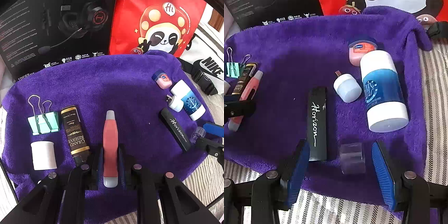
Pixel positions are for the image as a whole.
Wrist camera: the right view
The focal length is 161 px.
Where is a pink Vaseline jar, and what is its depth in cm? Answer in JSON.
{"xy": [360, 50], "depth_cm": 17.9}
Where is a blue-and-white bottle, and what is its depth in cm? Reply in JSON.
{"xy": [383, 92], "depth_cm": 13.0}
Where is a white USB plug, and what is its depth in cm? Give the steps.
Pixel: (347, 88)
Opposite edges: (337, 92), (354, 78)
Size in the image = √((354 - 337)² + (92 - 78)²) = 22 px
Actual size ≈ 2.3 cm
Distance from the camera = focal length × actual size / size in the image = 161 × 2.3 / 22 = 16.8 cm
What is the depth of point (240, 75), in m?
0.229
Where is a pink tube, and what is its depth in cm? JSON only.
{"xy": [251, 87], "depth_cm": 18.8}
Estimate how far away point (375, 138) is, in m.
0.147
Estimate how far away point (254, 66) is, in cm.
22.5
